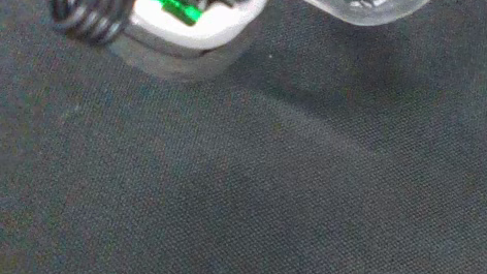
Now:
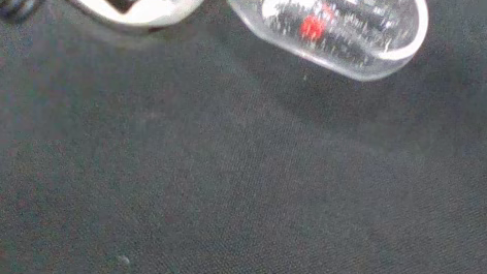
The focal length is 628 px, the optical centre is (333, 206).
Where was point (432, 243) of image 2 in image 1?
[436, 258]
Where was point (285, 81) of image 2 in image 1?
[246, 59]
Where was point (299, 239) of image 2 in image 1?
[268, 260]
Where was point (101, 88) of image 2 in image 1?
[10, 75]
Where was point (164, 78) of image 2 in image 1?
[92, 59]
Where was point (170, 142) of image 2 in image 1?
[100, 141]
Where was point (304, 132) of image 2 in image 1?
[272, 124]
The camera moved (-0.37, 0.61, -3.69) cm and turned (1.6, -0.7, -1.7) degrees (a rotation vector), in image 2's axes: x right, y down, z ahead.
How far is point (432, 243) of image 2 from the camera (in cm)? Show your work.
In image 1: (436, 258)
Lens distortion: small
Corrected for the turn = (436, 258) rotated by (-1.6, 0.7, 1.7) degrees = (442, 279)
Parallax in y = 279 - 243 = 36 px
Pixels from centre = 279 - 206 = 73 px
Depth = (focal length * move down - pixels from centre * move ahead) / parallax = (628 * 0.61 - 73 * (-3.69)) / 36 = (383.08 - (-269.37)) / 36 = 652.45 / 36 = 18.1 cm
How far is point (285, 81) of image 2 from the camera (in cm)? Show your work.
In image 1: (246, 59)
Lens distortion: small
Corrected for the turn = (246, 59) rotated by (-1.6, 0.7, 1.7) degrees = (258, 75)
Parallax in x = 258 - 285 = -27 px
Pixels from centre = 258 - 333 = -75 px
Depth = (focal length * move right - pixels from centre * move ahead) / parallax = (628 * (-0.37) - (-75) * (-3.69)) / (-27) = (-232.36 - 276.75) / (-27) = -509.11 / (-27) = 18.9 cm
